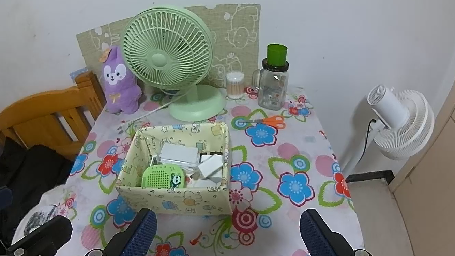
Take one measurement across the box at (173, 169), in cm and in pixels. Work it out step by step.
True size ≈ 17.5 cm
Opposite edges: (172, 125), (174, 214)
Apparent size = √((174 - 172)² + (214 - 125)²) = 89 px
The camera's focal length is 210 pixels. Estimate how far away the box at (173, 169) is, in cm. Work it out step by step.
Depth = focal length · true size / apparent size = 210 · 17.5 / 89 = 41.3 cm
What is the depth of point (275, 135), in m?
0.522
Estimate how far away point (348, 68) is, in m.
0.620
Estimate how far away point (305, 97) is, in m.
0.630
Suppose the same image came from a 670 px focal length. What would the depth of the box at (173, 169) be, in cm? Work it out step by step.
Depth = focal length · true size / apparent size = 670 · 17.5 / 89 = 131.7 cm
